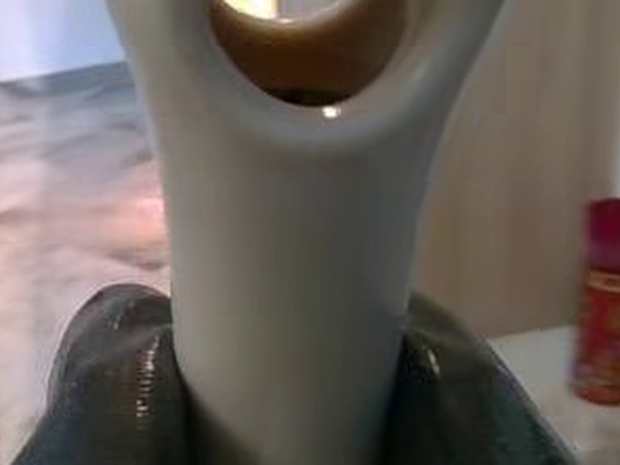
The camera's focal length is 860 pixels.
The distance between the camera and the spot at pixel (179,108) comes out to 2.4 inches.
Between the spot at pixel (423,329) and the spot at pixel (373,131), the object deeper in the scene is the spot at pixel (423,329).
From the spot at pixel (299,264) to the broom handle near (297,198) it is 0.2 inches.
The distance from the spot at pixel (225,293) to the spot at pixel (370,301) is 0.5 inches.
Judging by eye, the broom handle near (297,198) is 2.5 inches from the camera.
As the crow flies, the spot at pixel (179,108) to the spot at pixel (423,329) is 1.4 inches.
